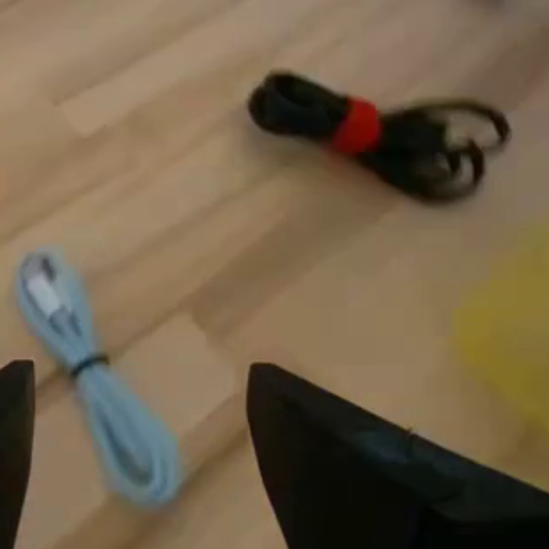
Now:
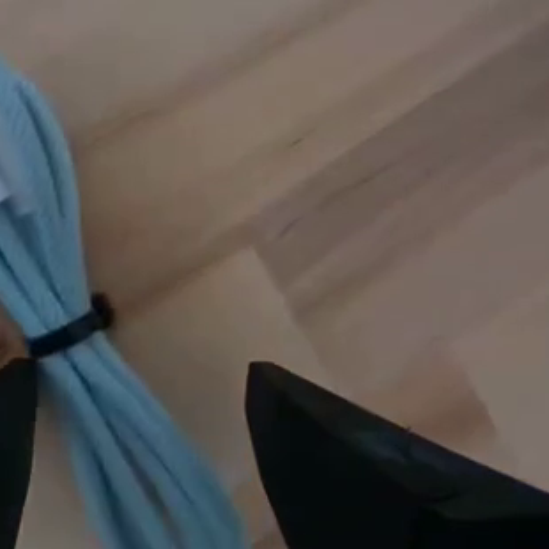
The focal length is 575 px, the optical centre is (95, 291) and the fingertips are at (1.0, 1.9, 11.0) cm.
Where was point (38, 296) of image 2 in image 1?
[76, 346]
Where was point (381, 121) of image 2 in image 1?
[238, 254]
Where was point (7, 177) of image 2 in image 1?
[61, 298]
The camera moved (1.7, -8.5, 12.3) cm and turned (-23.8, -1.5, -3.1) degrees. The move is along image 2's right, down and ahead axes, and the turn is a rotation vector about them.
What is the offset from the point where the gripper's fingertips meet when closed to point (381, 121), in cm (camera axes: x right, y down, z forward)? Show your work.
In image 1: (238, 254)
Lens distortion: small
With the camera's turn undone = (238, 254) rotated by (23.8, 1.5, 3.1) degrees = (282, 1)
Disparity in y = 1 - 121 = -120 px
Pixels from centre = 1 - 291 = -290 px
Depth = (focal length * move down - pixels from centre * move ahead) / disparity = (575 * (-8.5) - (-290) * 12.3) / (-120) = (-4887.5 - (-3567)) / (-120) = -1320.5 / (-120) = 11.0 cm
Right of the camera = (x - centre x) * depth / focal length = (381 - 95) * 11.0 / 575 = 5.5 cm
Down from the camera = (y - centre y) * depth / focal length = (121 - 291) * 11.0 / 575 = -3.3 cm
Offset = (right, down, depth) - fingertips = (5.5, -3.3, 11.0) - (1.0, 1.9, 11.0) = (4.5, -5.2, 0.0) cm
Between the fingers? no
